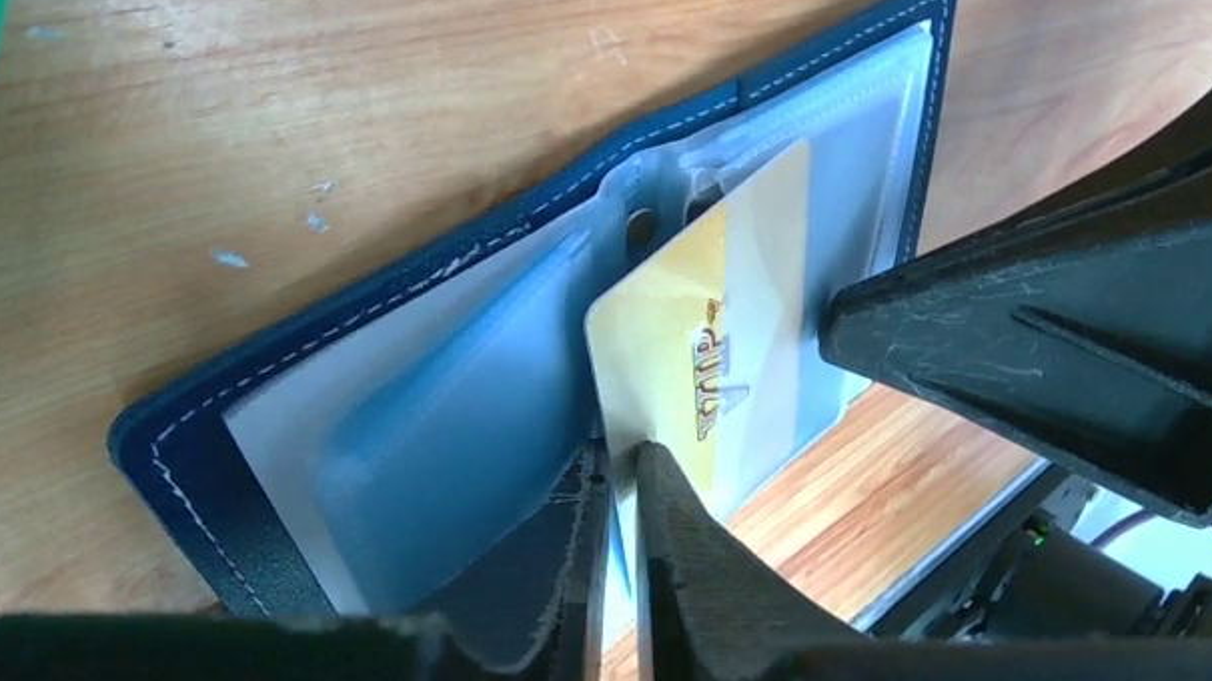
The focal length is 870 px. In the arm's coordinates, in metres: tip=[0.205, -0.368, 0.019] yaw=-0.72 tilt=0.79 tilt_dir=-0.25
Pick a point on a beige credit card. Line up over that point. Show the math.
Beige credit card: pixel (692, 327)
Going straight down, the gripper lands at: (620, 456)
Offset right in the picture ≈ 0.016 m
Offset up in the picture ≈ 0.019 m
Picture right, in the arm's axes = (cos(yaw), sin(yaw)) = (cos(-0.72), sin(-0.72)) = (0.752, -0.659)
Picture up, in the arm's axes = (-sin(yaw), cos(yaw)) = (0.659, 0.752)
Move = offset right × picture right + offset up × picture up = 0.016 × (0.752, -0.659) + 0.019 × (0.659, 0.752) = (0.025, 0.004) m
Target = tip + move = (0.205, -0.368) + (0.025, 0.004) = (0.230, -0.364) m
Distance to move = √(0.025² + 0.004²) = 0.025 m
Lined up already (within 0.02 m)? 0.025 ≥ 0.02, so no
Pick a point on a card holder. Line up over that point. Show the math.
Card holder: pixel (339, 461)
Going straight down, the gripper lands at: (620, 456)
Offset right in the picture ≈ -0.045 m
Offset up in the picture ≈ 0.018 m
Picture right, in the arm's axes = (cos(yaw), sin(yaw)) = (cos(-0.72), sin(-0.72)) = (0.752, -0.659)
Picture up, in the arm's axes = (-sin(yaw), cos(yaw)) = (0.659, 0.752)
Move = offset right × picture right + offset up × picture up = -0.045 × (0.752, -0.659) + 0.018 × (0.659, 0.752) = (-0.022, 0.043) m
Target = tip + move = (0.205, -0.368) + (-0.022, 0.043) = (0.183, -0.325) m
Distance to move = √((-0.022)² + 0.043²) = 0.048 m
Lined up already (within 0.02 m)? 0.048 ≥ 0.02, so no
